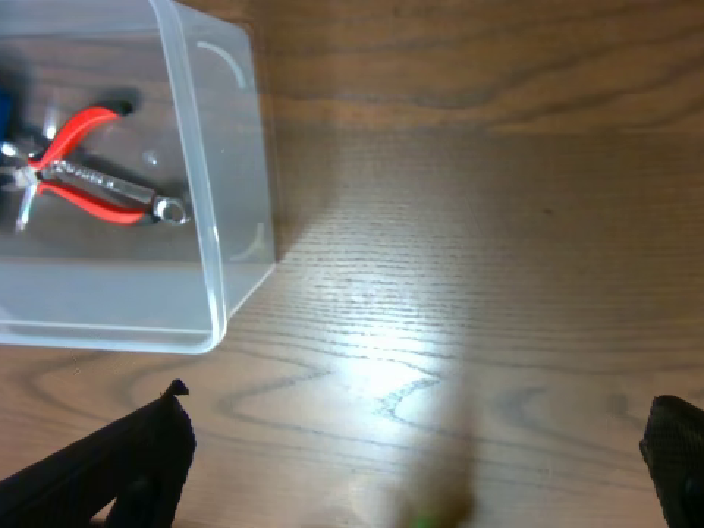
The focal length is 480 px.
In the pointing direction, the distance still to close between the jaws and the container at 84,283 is 24 centimetres.
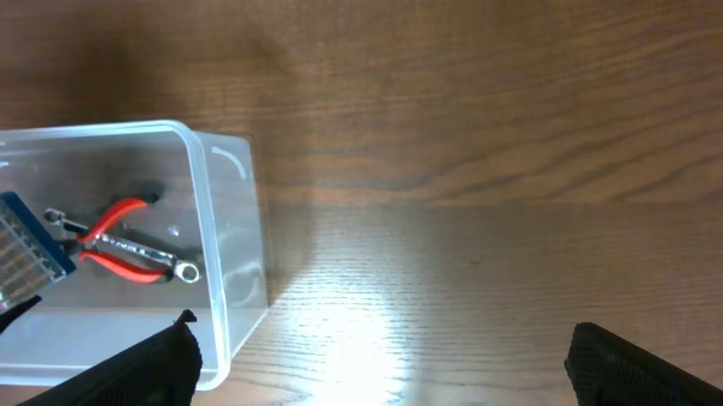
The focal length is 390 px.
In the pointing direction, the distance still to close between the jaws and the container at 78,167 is 27 centimetres.
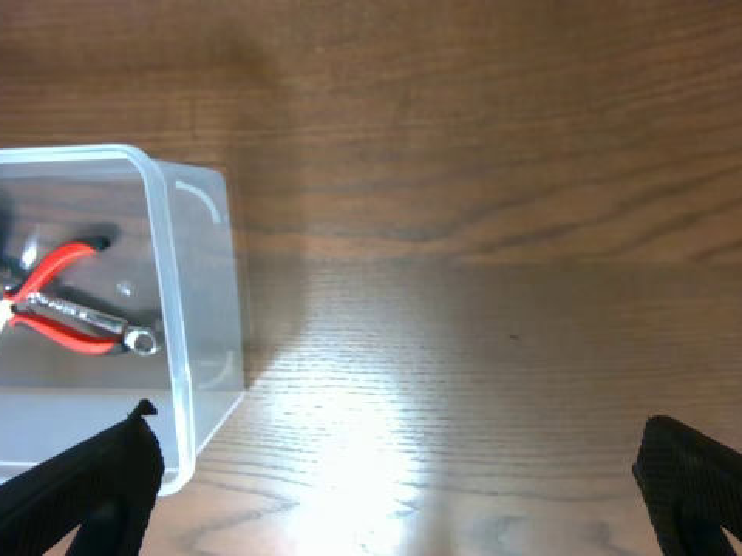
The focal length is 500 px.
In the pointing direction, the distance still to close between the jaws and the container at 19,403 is 23 centimetres.
